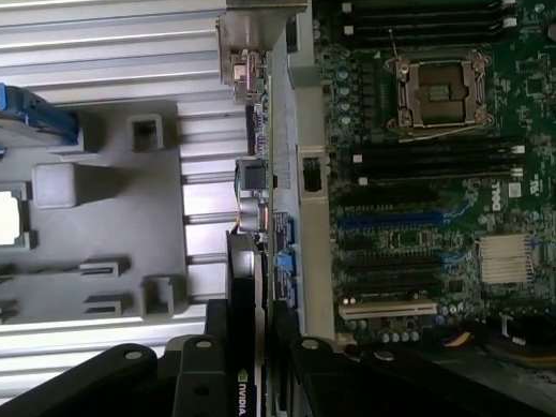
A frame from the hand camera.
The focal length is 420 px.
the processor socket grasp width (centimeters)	8.1
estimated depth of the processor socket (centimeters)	38.7
